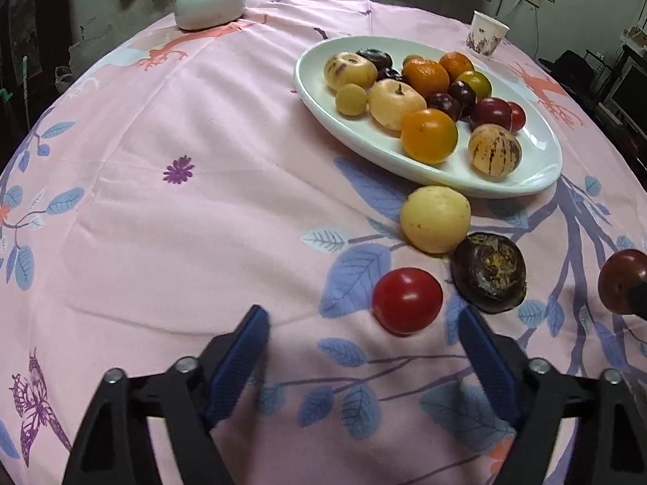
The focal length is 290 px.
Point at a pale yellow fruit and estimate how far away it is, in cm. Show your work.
Location: (435, 219)
Opposite edges: (404, 203), (466, 234)
Span in the image = √((466 − 404)² + (234 − 203)²) = 69 px
Actual span ≈ 3.6 cm
Depth = focal length × actual span / span in the image = 290 × 3.6 / 69 = 15.1 cm
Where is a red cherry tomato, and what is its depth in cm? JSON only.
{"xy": [407, 301], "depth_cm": 11.6}
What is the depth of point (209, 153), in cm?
17.4
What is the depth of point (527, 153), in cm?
23.5
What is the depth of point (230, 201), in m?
0.155
